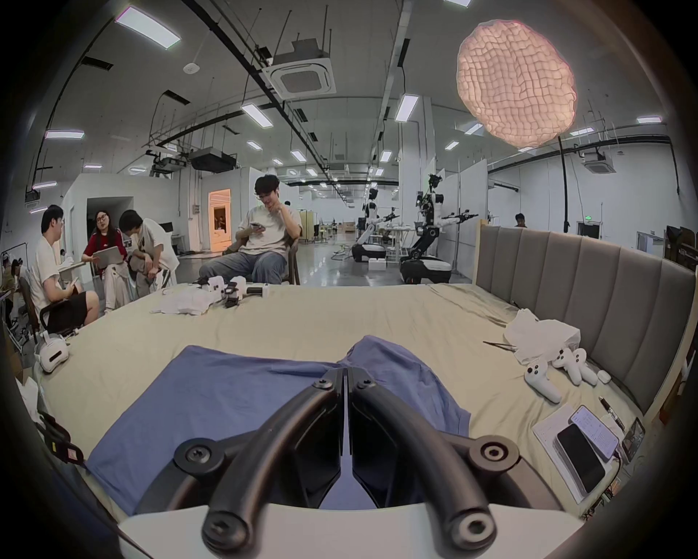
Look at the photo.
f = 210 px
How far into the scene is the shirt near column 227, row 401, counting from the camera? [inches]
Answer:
12.5 inches, roughly.
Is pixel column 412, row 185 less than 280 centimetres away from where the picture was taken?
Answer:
nope
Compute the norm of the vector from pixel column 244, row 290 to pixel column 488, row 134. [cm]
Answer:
That's roughly 844.0 centimetres.
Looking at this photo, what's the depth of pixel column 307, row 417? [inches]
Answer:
2.5 inches, roughly.
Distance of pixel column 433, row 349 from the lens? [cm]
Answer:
The camera is 51.7 centimetres from pixel column 433, row 349.
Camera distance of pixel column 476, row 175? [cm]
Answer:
I'd estimate 231.7 centimetres.
